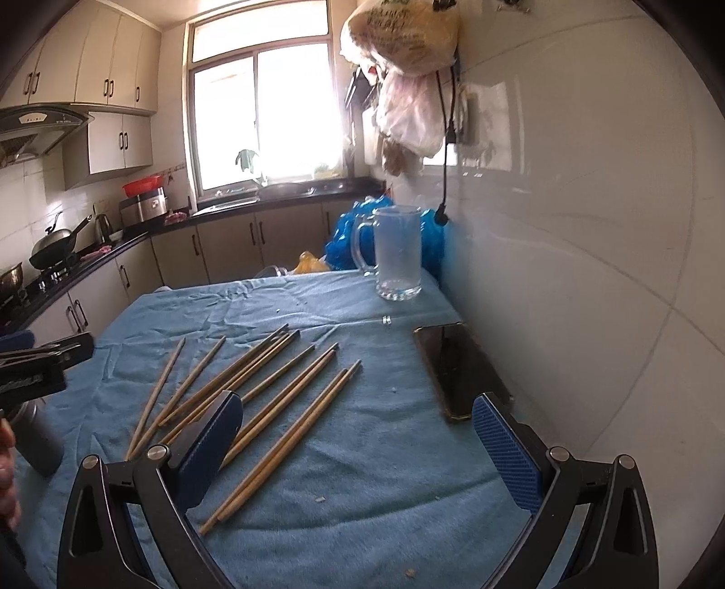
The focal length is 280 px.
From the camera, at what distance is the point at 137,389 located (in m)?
0.286

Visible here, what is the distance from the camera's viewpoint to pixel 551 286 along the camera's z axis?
0.319 m

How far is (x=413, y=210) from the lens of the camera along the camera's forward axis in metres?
0.427

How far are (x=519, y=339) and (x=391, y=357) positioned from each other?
0.242 meters

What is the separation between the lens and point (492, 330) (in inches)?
19.91

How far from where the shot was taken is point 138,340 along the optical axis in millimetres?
388

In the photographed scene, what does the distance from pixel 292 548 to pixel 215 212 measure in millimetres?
1594

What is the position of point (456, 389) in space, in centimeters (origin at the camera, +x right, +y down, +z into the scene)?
(10.7, 8.3, 27.8)

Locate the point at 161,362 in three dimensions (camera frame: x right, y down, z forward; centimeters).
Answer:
(-29.5, 7.5, 34.0)

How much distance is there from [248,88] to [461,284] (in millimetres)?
2091

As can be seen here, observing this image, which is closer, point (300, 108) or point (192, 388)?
point (192, 388)

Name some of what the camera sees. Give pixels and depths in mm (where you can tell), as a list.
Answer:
- holder [36, 439]
- glass mug [398, 247]
- black phone [457, 367]: 306 mm
- chopsticks [285, 401]: 281 mm

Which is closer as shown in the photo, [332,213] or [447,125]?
[447,125]

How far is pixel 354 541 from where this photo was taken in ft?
0.505

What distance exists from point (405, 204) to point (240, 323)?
83.9 cm

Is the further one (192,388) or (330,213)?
(330,213)

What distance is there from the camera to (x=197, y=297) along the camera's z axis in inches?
20.50

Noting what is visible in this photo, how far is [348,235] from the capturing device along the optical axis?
0.765 m
